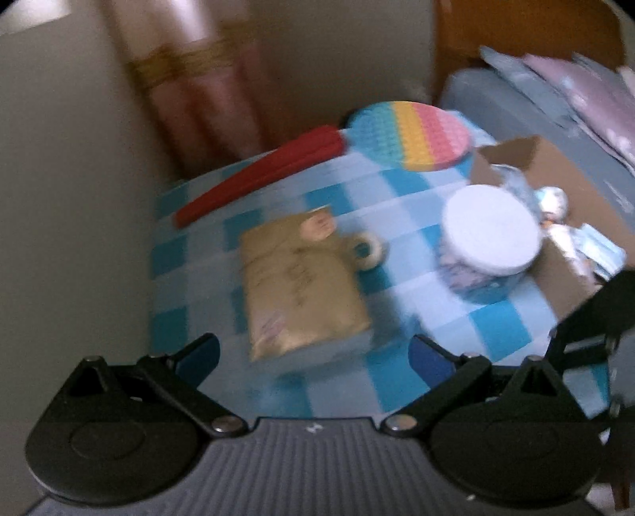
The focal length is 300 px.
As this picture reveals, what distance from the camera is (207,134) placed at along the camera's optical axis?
1.685 ft

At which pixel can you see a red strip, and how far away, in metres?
[258, 178], 0.393 metres

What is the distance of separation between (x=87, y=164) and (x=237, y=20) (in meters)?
0.36

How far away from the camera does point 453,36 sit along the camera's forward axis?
708mm

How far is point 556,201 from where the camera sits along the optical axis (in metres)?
0.25

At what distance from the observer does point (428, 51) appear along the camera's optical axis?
0.89 m

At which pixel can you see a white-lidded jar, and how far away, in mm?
[489,238], 217 mm

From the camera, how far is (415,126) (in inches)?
16.44

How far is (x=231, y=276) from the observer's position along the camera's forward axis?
1.061ft

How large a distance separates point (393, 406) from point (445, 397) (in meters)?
0.18

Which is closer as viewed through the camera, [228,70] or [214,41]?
[214,41]

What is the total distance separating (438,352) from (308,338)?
0.12 m

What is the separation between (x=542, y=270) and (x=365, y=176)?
0.825 ft

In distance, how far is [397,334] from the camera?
257 mm

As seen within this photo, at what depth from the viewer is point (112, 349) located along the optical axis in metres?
0.22

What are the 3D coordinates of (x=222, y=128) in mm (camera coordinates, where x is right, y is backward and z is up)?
(-161, -457, 235)

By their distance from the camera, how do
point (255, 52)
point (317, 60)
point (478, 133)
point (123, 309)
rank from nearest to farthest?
point (123, 309) < point (478, 133) < point (255, 52) < point (317, 60)

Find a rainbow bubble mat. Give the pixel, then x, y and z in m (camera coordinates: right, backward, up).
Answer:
(413, 134), at (0.151, -0.405, 0.200)

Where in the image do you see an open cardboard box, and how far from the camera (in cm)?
(515, 154), 30.4 cm

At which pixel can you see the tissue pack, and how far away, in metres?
[302,286], 0.231 metres

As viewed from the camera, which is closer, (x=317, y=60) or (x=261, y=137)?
(x=261, y=137)

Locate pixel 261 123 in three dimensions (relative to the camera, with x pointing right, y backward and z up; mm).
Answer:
(-108, -543, 286)

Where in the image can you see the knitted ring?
[368,250]
